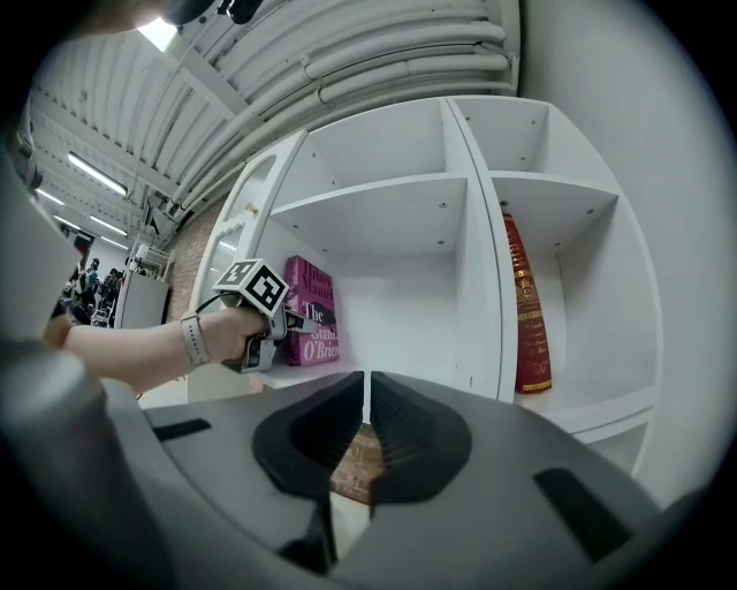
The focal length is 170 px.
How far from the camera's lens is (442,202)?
257mm

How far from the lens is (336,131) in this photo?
39.8 cm

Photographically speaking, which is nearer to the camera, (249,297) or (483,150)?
(249,297)

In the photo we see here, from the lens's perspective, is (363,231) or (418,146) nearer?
(363,231)

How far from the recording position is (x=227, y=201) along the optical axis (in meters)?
0.453

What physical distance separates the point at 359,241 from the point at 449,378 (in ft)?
1.264

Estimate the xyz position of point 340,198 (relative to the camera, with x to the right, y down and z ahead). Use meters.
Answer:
(-0.049, -0.158, 0.279)

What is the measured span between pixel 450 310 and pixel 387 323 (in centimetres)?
15.6

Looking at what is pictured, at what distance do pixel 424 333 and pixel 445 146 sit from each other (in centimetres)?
49.7

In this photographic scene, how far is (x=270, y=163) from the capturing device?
0.419 m

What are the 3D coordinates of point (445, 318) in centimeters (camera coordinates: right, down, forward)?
(17.9, 6.7, 38.4)

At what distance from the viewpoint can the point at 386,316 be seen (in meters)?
0.436

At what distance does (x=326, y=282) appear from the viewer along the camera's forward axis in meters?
0.487

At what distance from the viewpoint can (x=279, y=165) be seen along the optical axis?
1.186 ft

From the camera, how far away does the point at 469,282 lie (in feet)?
0.820

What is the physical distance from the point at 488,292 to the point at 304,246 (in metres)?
0.437

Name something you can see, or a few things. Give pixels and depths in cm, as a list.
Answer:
- red book [525, 311]: 18.7 cm
- pink book [316, 349]: 36.7 cm

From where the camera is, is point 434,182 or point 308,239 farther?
point 308,239
